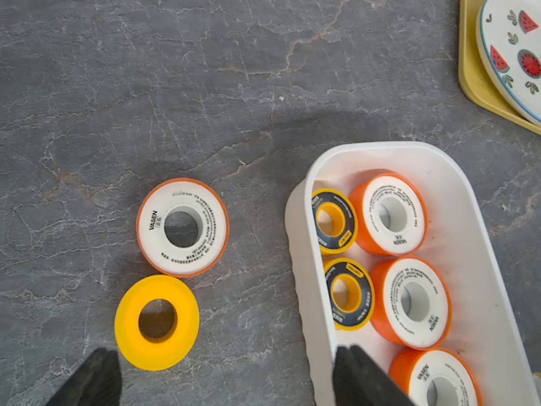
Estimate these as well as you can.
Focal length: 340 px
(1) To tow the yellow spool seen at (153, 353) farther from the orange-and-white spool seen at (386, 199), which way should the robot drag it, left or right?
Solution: left
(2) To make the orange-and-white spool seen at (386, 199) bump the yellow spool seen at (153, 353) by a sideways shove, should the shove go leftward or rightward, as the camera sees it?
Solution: leftward
